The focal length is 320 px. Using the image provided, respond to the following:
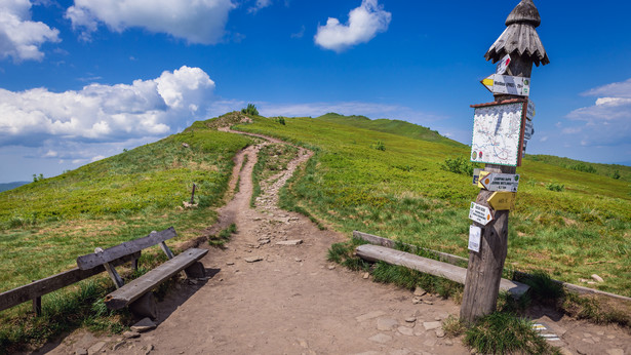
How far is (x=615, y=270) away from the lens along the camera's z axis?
8.03 meters

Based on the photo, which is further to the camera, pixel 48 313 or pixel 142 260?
pixel 142 260

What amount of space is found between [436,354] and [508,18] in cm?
577

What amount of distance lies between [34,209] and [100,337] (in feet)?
60.5

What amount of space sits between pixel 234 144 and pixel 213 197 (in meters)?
20.0

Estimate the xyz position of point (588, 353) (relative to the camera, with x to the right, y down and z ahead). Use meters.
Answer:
(4.41, 2.84, 5.11)

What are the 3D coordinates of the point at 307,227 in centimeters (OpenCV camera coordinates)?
(-38, 232, 1477)

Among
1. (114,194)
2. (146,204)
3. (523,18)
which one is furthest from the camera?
(114,194)

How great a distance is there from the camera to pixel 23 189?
3328 centimetres

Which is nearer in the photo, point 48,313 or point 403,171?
point 48,313

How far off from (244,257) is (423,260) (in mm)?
6328

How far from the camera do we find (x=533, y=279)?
693cm

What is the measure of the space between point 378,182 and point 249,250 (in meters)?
15.2

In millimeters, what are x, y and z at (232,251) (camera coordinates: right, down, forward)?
(-3138, 2808, 11938)

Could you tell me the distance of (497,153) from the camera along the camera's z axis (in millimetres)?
5156

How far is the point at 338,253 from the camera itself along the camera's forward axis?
34.6 feet

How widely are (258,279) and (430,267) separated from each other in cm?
496

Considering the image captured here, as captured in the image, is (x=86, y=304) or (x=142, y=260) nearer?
(x=86, y=304)

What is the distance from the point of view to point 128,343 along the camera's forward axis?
5926 mm

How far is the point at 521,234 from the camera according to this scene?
1228 centimetres

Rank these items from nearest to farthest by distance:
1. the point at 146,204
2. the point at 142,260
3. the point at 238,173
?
the point at 142,260 < the point at 146,204 < the point at 238,173

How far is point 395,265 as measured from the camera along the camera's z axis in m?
8.43

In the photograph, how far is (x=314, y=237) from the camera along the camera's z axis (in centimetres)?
1337
